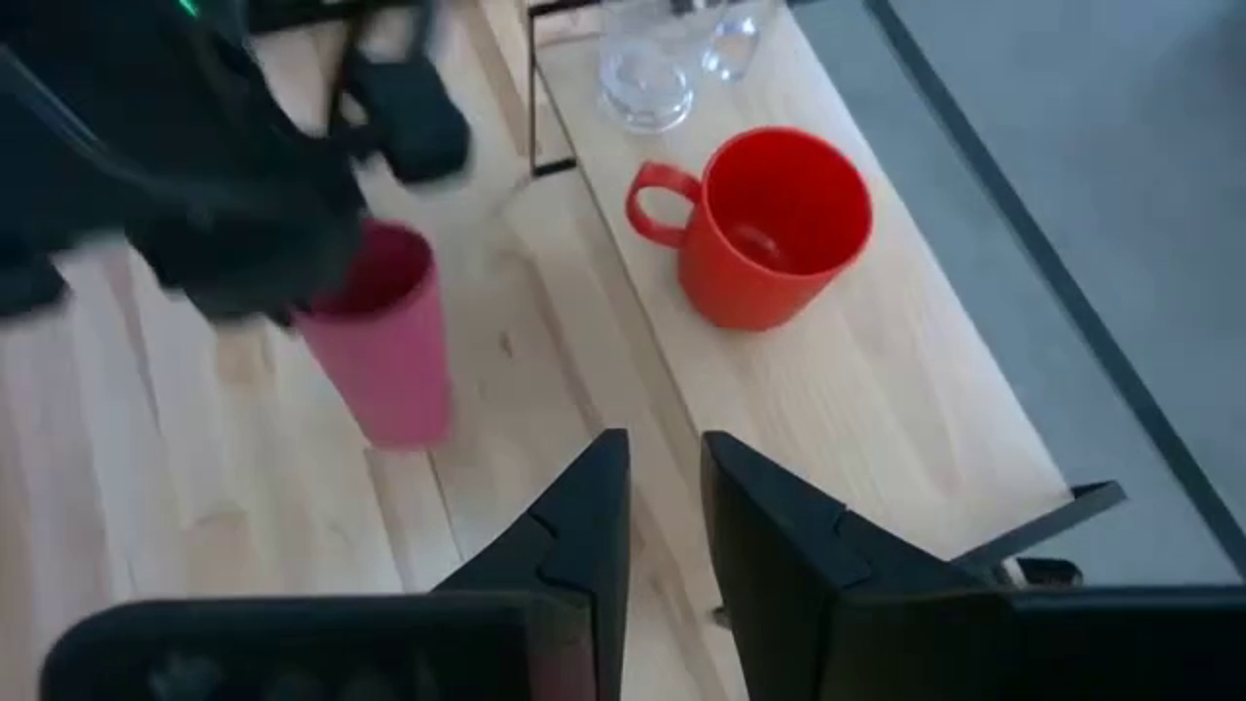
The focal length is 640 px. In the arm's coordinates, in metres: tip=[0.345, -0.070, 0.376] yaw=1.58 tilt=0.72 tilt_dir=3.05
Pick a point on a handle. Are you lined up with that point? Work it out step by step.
Handle: at (664, 176)
Spot straight below the gripper: (591, 558)
Error right in the image ≈ 0.025 m
Error up in the image ≈ 0.175 m
Image right, in the arm's axes = (cos(yaw), sin(yaw)) = (cos(1.58), sin(1.58)) = (-0.009, 1.000)
Image up, in the arm's axes = (-sin(yaw), cos(yaw)) = (-1.000, -0.009)
Move = error right × image right + error up × image up = 0.025 × (-0.009, 1.000) + 0.175 × (-1.000, -0.009) = (-0.175, 0.023) m
Goal = tip + move = (0.345, -0.070) + (-0.175, 0.023) = (0.170, -0.047) m
Length of the move = √((-0.175)² + 0.023²) = 0.177 m
Lined up (within 0.02 m)? 0.177 ≥ 0.02, so no
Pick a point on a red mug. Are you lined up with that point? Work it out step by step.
Red mug: at (771, 234)
Spot straight below the gripper: (591, 558)
Error right in the image ≈ 0.100 m
Error up in the image ≈ 0.179 m
Image right, in the arm's axes = (cos(yaw), sin(yaw)) = (cos(1.58), sin(1.58)) = (-0.009, 1.000)
Image up, in the arm's axes = (-sin(yaw), cos(yaw)) = (-1.000, -0.009)
Move = error right × image right + error up × image up = 0.100 × (-0.009, 1.000) + 0.179 × (-1.000, -0.009) = (-0.180, 0.098) m
Goal = tip + move = (0.345, -0.070) + (-0.180, 0.098) = (0.165, 0.028) m
Length of the move = √((-0.180)² + 0.098²) = 0.205 m
Lined up (within 0.02 m)? 0.205 ≥ 0.02, so no
